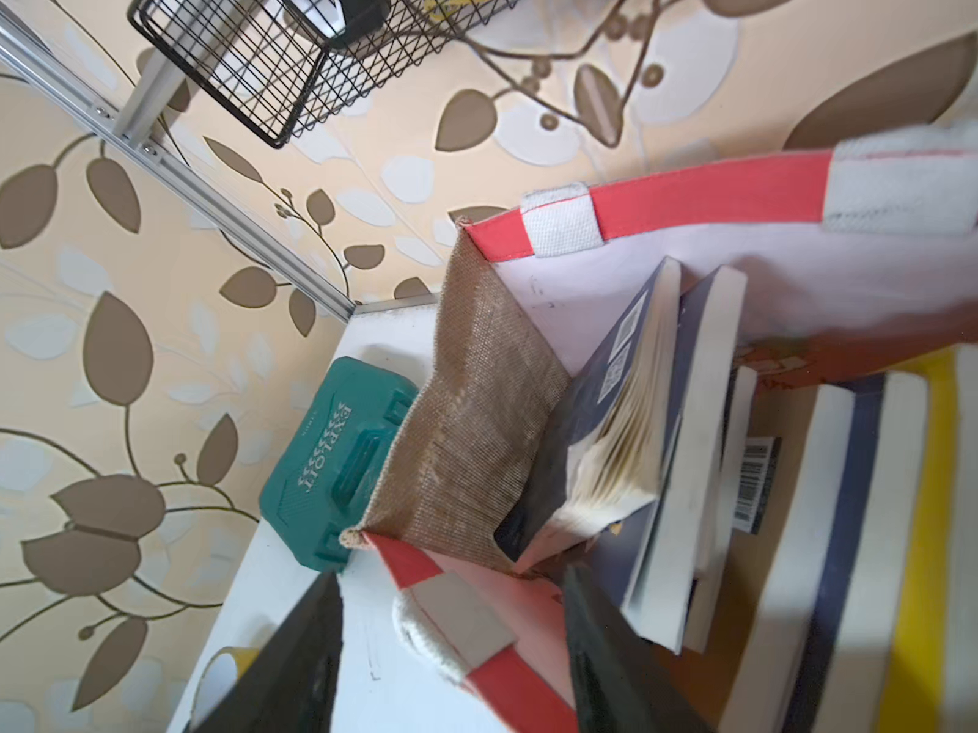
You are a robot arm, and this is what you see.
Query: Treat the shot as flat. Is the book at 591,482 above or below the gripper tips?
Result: Above
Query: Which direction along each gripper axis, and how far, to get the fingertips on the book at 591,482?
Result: Right by 6 cm, down by 3 cm, forward by 7 cm
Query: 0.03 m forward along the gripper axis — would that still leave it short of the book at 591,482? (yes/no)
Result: Yes
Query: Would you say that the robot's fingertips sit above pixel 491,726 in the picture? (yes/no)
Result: Yes
